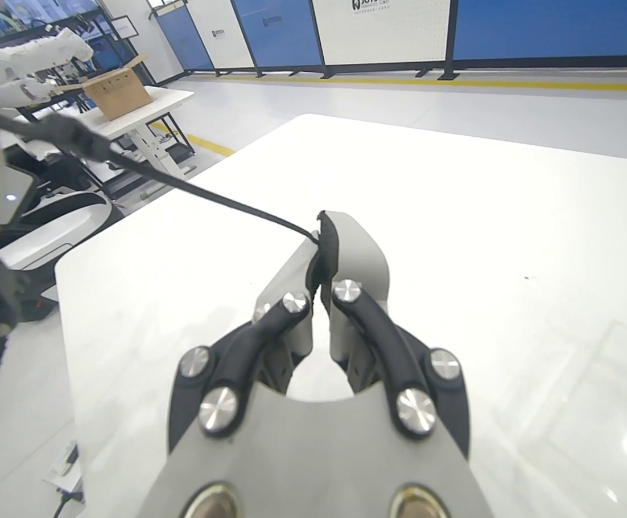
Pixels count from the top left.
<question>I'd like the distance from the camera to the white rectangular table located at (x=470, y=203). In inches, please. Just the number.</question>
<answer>11.6</answer>
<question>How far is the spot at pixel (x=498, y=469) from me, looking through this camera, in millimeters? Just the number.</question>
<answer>164</answer>
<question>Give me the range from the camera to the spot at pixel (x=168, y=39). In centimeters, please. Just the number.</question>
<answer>398.8</answer>
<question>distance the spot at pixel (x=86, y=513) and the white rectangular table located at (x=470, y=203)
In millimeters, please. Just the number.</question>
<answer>449</answer>
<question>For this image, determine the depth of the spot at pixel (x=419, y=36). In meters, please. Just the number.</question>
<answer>1.831</answer>
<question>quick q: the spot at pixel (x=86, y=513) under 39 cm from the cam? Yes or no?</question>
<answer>yes</answer>
